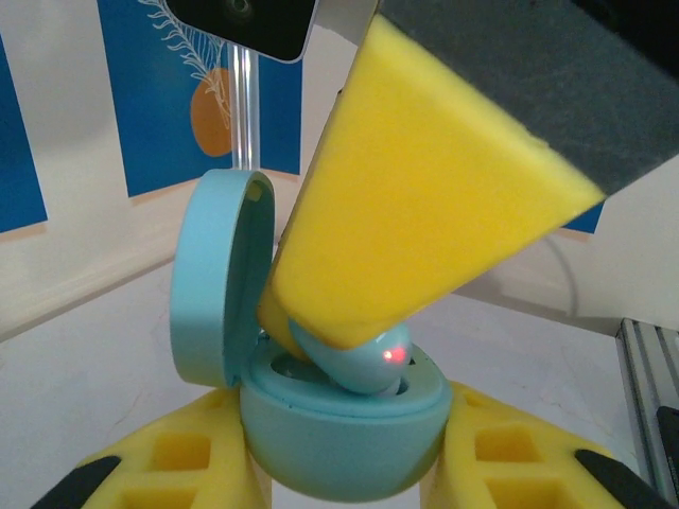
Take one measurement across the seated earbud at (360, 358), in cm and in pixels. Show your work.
True size ≈ 1.5 cm
Opposite edges: (309, 357), (410, 359)
Size in pixels = sqrt((410 - 309)^2 + (359 - 357)^2) = 101 px
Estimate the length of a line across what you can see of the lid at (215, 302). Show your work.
True size ≈ 3.6 cm
Opposite edges: (202, 384), (238, 170)
Size in pixels = sqrt((238 - 202)^2 + (384 - 170)^2) = 217 px
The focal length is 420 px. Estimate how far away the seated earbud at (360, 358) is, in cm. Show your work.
Distance from the camera = focal length * true size / size in pixels = 420 * 1.5 / 101 = 6.2 cm
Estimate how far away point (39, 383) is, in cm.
45.6
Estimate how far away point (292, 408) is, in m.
0.062
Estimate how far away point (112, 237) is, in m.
0.646
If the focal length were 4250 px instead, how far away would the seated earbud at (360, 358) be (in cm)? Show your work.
Distance from the camera = focal length * true size / size in pixels = 4250 * 1.5 / 101 = 63.1 cm
